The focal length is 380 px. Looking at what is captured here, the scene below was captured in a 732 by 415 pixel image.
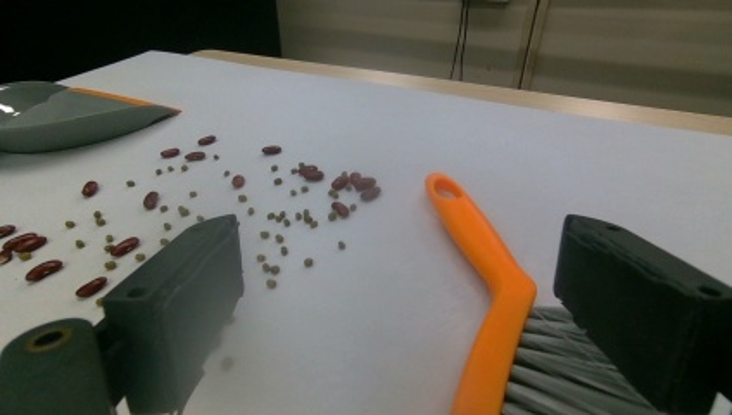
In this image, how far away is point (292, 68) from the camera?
0.555m

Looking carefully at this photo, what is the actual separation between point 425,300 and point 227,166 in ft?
0.648

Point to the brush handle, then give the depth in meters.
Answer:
(485, 258), 0.195 meters

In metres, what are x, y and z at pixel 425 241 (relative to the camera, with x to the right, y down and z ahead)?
(0.036, 0.021, 0.224)

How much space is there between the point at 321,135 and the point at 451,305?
205 millimetres

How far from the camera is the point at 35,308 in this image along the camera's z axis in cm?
19.4

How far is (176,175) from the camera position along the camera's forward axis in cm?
29.3

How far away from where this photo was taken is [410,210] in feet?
0.814

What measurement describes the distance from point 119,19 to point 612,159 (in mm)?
1224

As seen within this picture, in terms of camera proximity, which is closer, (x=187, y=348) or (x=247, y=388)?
(x=187, y=348)

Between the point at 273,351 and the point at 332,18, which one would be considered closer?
the point at 273,351

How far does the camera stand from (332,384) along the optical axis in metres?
0.157

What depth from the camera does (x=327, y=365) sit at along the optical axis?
164mm

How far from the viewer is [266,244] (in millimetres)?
227

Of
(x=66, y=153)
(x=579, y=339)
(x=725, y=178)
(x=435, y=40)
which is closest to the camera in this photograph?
(x=579, y=339)

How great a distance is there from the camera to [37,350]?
0.056m

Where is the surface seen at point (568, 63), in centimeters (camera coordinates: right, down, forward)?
(69.8, -49.2, 127.8)

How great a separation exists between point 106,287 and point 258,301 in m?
0.087
